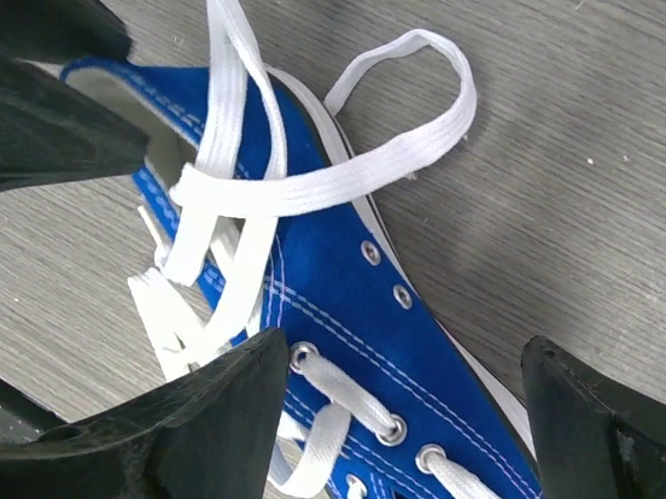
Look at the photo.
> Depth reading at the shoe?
around 16.2 cm
